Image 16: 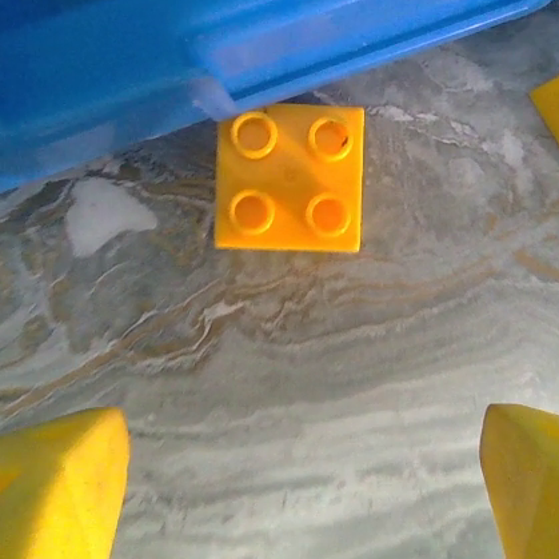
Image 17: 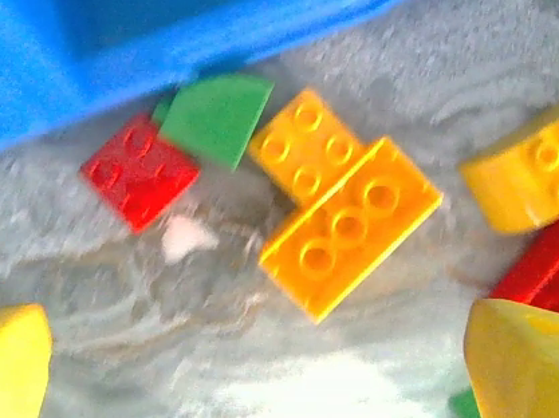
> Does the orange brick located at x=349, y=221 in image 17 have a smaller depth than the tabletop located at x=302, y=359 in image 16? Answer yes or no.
no
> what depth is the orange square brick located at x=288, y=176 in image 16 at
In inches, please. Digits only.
4.4
